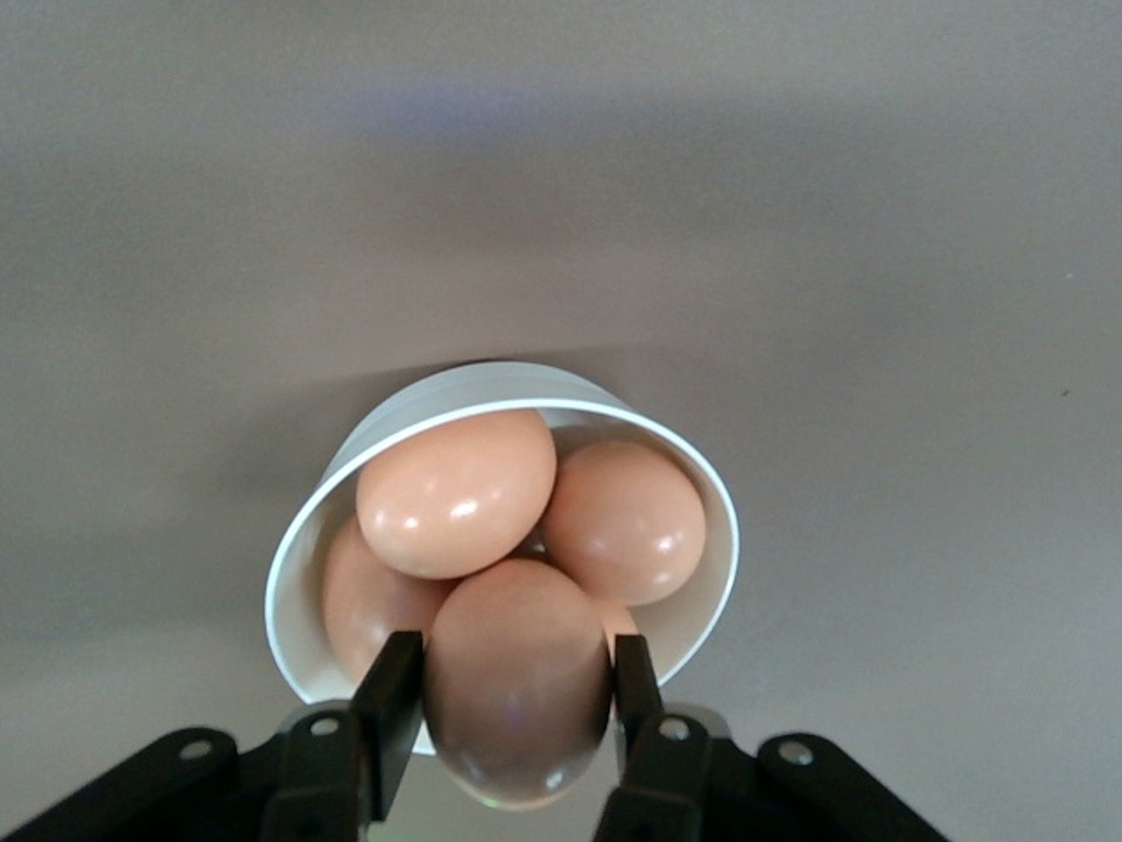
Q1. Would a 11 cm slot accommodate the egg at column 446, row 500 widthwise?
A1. Yes.

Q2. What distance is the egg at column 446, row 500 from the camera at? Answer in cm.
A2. That's 14.5 cm.

